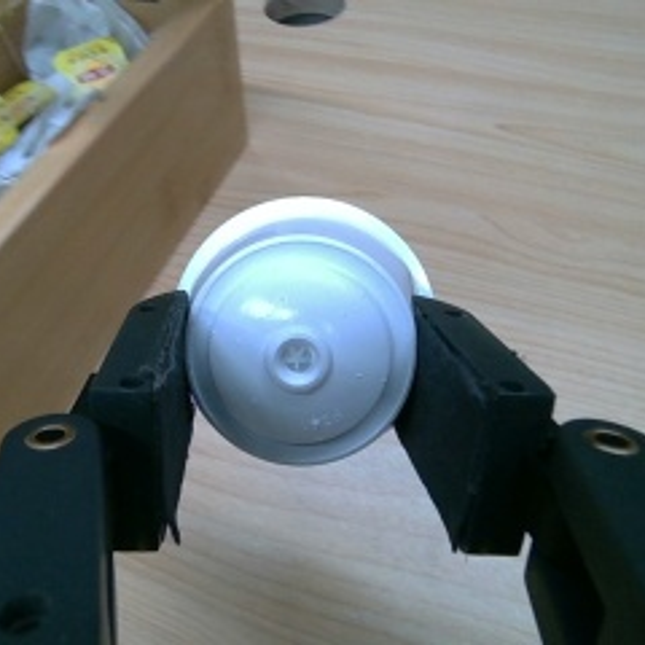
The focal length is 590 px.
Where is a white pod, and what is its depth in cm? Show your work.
Position in the image: (305, 275)
Opposite edges: (266, 457), (326, 200)
Size in the image = sqrt((326 - 266)**2 + (457 - 200)**2) = 264 px
Actual size ~ 4.3 cm
Depth = focal length * actual size / size in the image = 590 * 4.3 / 264 = 9.6 cm
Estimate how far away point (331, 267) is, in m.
0.089
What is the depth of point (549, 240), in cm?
23.1
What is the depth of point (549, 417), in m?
0.071
